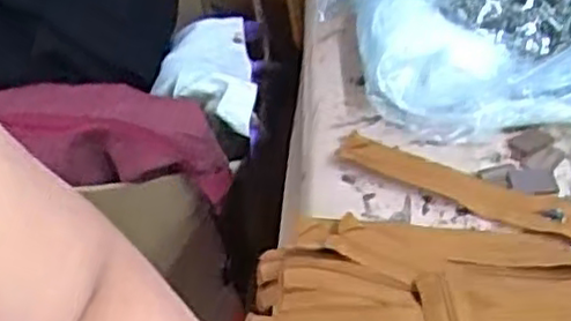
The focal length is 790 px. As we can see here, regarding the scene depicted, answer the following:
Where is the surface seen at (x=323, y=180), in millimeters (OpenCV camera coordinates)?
(26, 14, 539)

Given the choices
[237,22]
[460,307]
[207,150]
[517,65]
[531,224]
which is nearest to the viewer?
[460,307]

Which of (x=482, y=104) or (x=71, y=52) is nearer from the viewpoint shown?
(x=482, y=104)

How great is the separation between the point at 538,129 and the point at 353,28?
16.8 cm

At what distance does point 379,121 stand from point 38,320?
36.6 cm

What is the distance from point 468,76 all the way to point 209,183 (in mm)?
245

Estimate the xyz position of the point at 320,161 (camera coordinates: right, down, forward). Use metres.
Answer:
(0.024, 0.000, 0.546)

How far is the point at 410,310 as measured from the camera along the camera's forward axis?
0.435 metres

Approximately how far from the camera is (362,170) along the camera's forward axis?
53.4 centimetres

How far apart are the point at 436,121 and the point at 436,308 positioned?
169 mm

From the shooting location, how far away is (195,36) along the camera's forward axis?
2.725 feet

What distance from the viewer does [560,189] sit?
20.32 inches

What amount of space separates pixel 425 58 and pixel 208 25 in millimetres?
347

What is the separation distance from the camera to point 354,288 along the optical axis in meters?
0.450

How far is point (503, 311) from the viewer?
17.21 inches

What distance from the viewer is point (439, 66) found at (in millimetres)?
559

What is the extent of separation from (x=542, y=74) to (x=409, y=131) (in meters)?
0.102

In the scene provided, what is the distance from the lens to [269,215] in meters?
0.692

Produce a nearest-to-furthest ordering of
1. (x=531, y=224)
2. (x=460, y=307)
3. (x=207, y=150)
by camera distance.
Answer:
(x=460, y=307)
(x=531, y=224)
(x=207, y=150)

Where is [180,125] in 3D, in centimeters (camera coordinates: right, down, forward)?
(-9.0, -3.0, 68.7)

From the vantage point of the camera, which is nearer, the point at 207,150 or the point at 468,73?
the point at 468,73

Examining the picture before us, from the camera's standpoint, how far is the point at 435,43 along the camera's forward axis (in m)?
0.579
